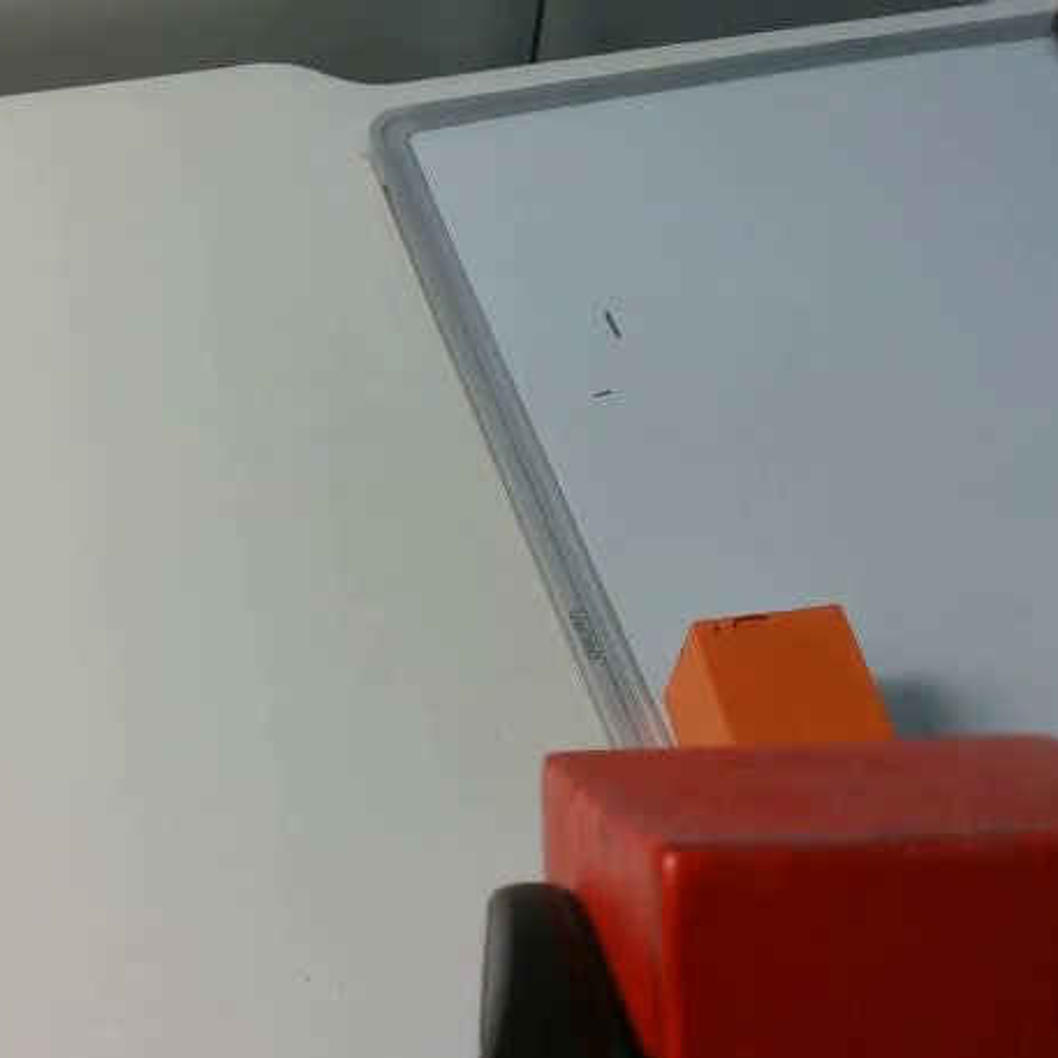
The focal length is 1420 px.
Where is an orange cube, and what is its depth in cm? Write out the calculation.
Location: (776, 677)
Opposite edges: (668, 684), (871, 671)
Span in the image = sqrt((871 - 668)^2 + (684 - 671)^2) = 203 px
Real span: about 6.5 cm
Distance = focal length * real span / span in the image = 1420 * 6.5 / 203 = 45.5 cm
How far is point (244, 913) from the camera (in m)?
0.45
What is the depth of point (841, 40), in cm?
69.8
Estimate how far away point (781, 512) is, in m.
0.53
